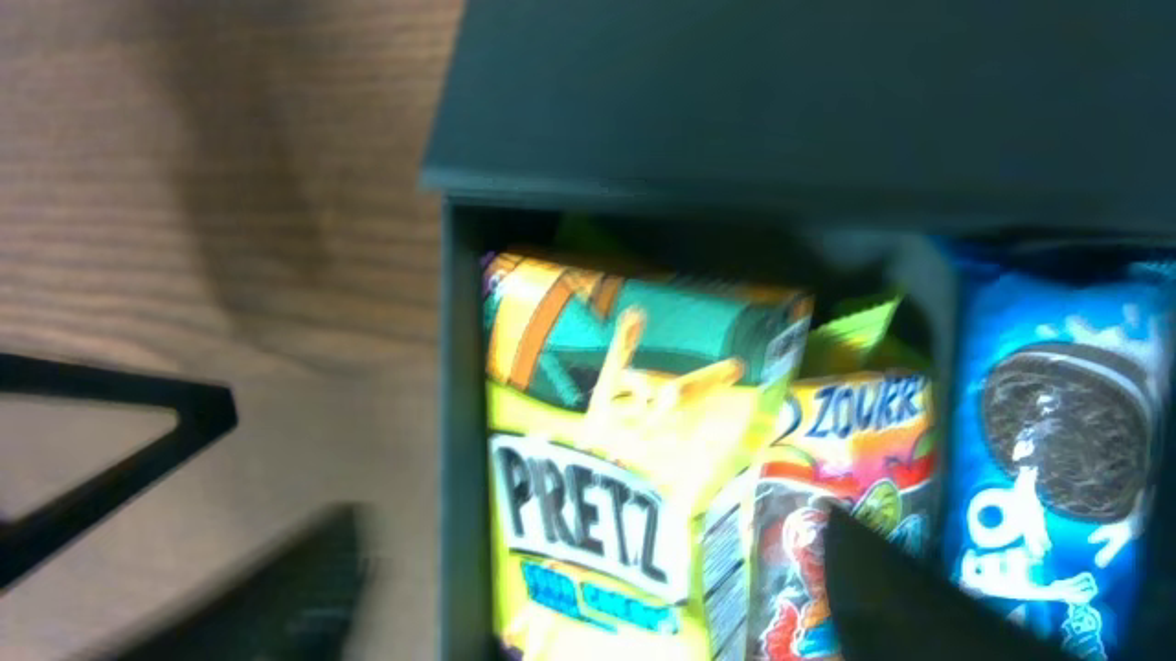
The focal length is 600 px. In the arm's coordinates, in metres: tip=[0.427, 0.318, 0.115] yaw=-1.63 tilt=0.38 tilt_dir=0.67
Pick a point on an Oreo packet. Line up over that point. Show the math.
Oreo packet: at (1062, 360)
Where the gripper would land: (641, 437)
Offset right in the image ~ 0.099 m
Offset up in the image ~ 0.020 m
Image right, in the arm's axes = (cos(yaw), sin(yaw)) = (cos(-1.63), sin(-1.63)) = (-0.059, -0.998)
Image up, in the arm's axes = (-sin(yaw), cos(yaw)) = (0.998, -0.059)
Move = offset right * image right + offset up * image up = 0.099 * (-0.059, -0.998) + 0.020 * (0.998, -0.059) = (0.014, -0.100) m
New position = tip + move = (0.427, 0.318) + (0.014, -0.100) = (0.441, 0.218) m
Distance to move = sqrt(0.014**2 + (-0.100)**2) = 0.101 m
Lined up before the move (within 0.02 m)? 0.101 >= 0.02, so no
